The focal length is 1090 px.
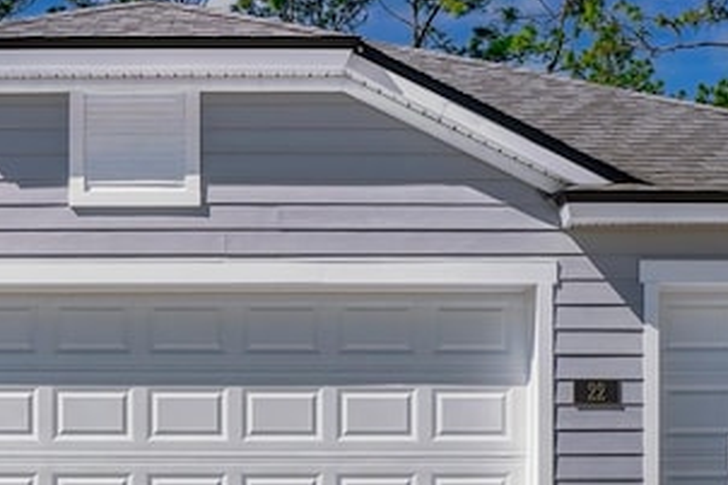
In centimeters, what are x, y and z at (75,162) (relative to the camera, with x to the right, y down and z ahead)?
(-188, -51, 716)

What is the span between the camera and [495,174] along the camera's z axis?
723 cm

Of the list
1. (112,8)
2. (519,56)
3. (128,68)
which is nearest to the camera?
(128,68)

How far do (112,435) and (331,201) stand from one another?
7.04 ft

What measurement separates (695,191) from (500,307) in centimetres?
147

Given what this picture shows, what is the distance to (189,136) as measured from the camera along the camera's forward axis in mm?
7199

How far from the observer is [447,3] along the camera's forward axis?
67.3 feet

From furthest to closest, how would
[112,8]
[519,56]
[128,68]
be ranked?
[519,56]
[112,8]
[128,68]

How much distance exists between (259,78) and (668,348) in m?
3.27

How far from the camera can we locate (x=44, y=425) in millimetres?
7214

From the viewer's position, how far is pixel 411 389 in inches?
285

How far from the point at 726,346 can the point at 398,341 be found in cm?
224

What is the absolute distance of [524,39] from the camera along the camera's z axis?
20.1 metres

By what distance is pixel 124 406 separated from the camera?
23.7ft

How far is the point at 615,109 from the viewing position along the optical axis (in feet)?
30.1

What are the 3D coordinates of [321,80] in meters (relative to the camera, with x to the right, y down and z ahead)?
(-0.28, -1.05, 7.21)

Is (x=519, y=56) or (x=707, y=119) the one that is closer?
(x=707, y=119)

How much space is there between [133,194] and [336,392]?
1.87 m

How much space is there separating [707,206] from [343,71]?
8.26 feet

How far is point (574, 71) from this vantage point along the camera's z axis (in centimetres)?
1968

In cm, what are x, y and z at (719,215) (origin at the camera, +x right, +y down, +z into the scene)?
(232, -17, 710)

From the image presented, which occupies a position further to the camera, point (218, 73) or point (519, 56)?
point (519, 56)
